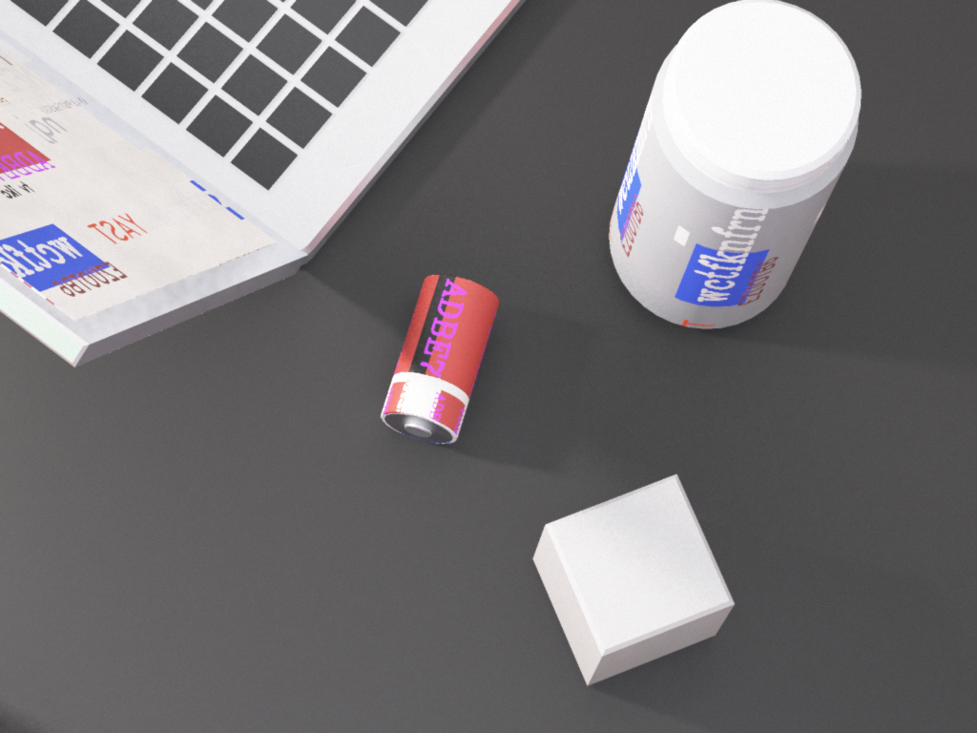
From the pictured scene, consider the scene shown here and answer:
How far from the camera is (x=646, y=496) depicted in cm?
105.1

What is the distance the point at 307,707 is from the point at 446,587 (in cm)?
6.0

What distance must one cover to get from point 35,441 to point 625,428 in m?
0.20

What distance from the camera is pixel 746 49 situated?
997 millimetres

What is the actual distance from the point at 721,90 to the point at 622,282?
0.444 feet

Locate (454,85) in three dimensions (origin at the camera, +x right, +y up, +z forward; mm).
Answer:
(-12, 96, 1135)

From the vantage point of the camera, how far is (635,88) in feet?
3.75

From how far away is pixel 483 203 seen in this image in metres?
1.13

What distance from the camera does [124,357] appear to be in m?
1.10

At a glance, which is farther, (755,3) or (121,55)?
(121,55)

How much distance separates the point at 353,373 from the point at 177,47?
0.416 feet

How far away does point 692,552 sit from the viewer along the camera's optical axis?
104.6cm

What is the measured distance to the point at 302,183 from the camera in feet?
3.64

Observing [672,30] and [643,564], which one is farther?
[672,30]

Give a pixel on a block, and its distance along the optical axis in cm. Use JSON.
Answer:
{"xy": [632, 579], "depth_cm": 104.2}

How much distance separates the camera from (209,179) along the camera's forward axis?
1108 mm

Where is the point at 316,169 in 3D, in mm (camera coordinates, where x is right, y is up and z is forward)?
(-58, 66, 1112)

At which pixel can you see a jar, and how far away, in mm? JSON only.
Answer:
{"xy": [734, 162], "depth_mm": 986}
